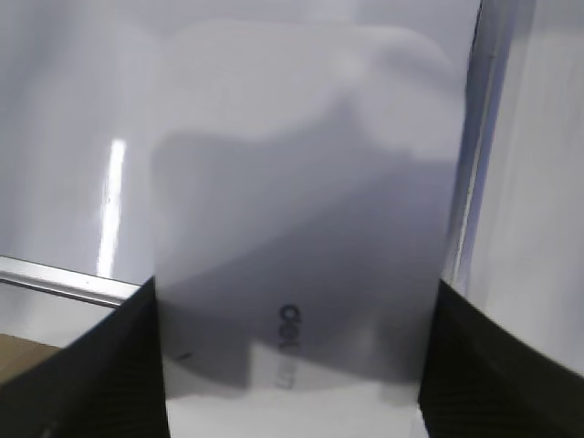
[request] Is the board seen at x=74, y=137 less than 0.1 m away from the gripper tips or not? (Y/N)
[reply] N
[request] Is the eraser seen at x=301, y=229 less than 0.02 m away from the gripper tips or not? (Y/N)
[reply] N
